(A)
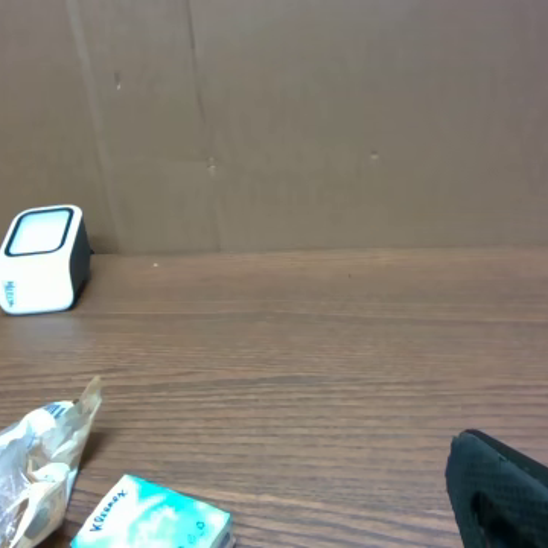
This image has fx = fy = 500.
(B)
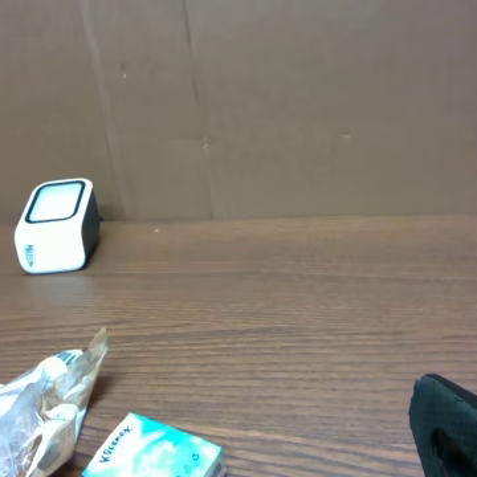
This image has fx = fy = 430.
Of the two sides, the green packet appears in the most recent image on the left.
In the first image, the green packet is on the left.
